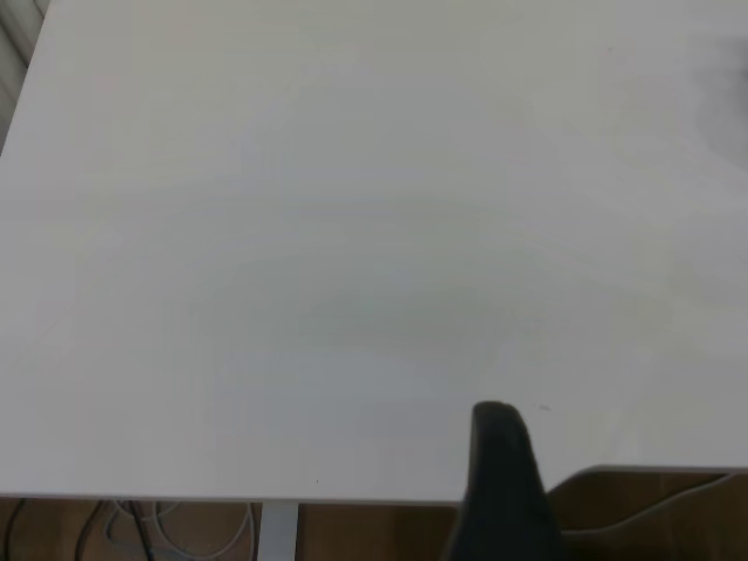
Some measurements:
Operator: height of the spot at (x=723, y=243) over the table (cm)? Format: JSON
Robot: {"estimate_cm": 0.0}
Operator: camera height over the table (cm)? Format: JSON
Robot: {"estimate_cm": 45.9}
